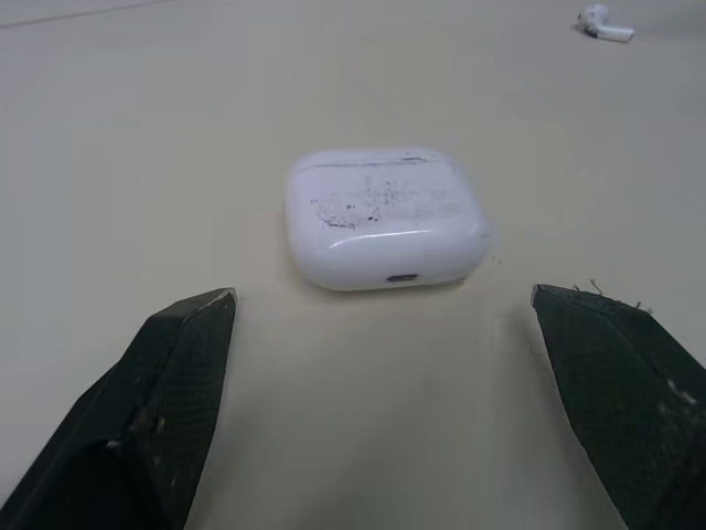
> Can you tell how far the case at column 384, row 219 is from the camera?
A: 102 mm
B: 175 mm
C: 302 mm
A
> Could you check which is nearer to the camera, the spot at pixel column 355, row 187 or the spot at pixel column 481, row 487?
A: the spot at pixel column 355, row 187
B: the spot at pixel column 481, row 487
B
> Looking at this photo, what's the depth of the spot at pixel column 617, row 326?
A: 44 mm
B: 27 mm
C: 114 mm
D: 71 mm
D
